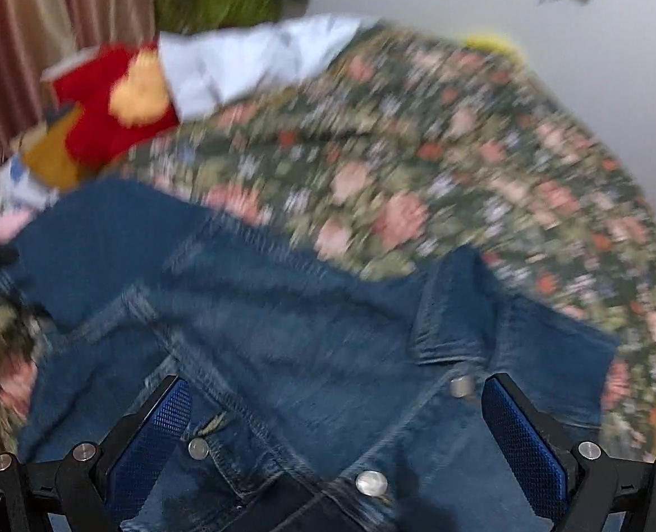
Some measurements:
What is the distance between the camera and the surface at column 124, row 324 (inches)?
Roughly 9.3 inches.

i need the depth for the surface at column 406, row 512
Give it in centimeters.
The depth is 16.8 centimeters.

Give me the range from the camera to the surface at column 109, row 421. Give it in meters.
Around 0.213 meters.

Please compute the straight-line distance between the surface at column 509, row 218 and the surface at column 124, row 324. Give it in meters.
That's roughly 0.359 meters.

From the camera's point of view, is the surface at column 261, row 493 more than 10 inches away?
No.

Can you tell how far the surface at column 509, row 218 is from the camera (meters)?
0.304 meters.

